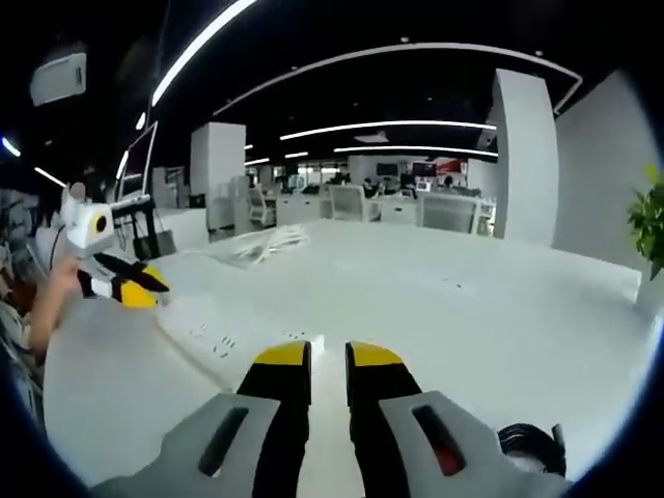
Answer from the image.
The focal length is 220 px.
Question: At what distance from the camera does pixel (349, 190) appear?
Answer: 236.4 centimeters

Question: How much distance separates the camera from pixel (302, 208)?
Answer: 290.2 centimeters

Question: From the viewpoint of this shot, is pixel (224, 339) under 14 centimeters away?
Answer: no

